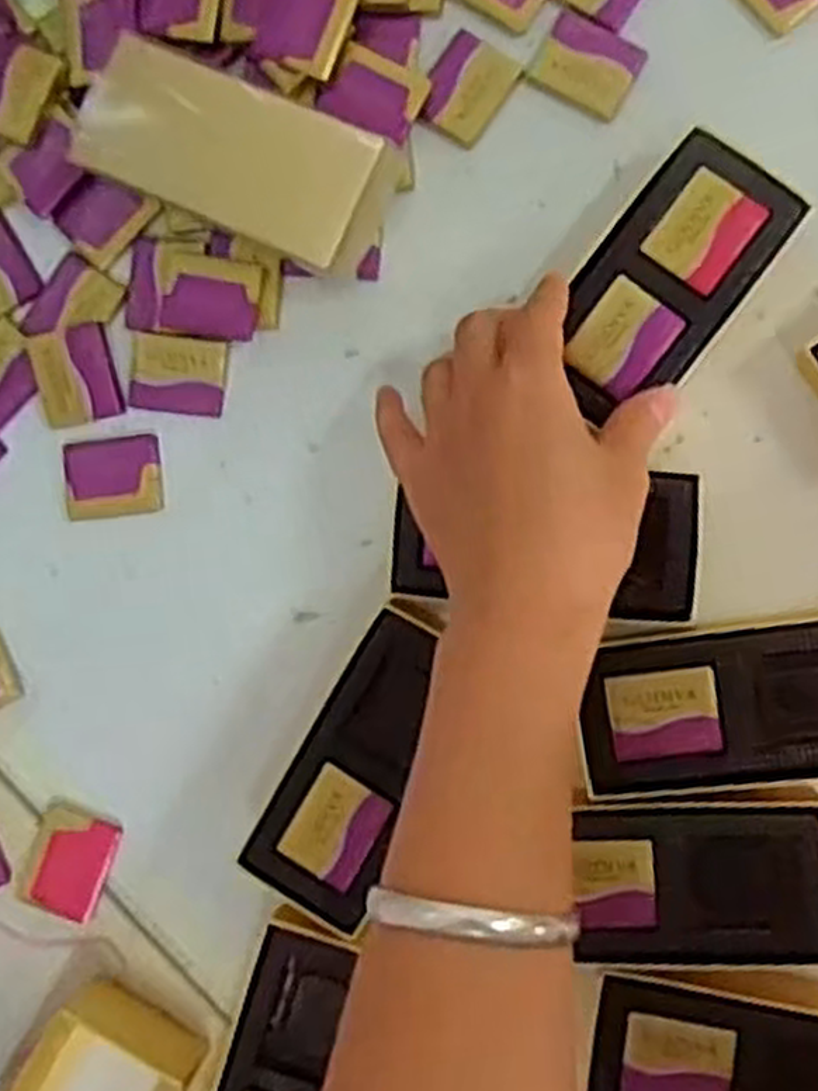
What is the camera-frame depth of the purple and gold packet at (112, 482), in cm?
44.2
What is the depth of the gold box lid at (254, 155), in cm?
42.0
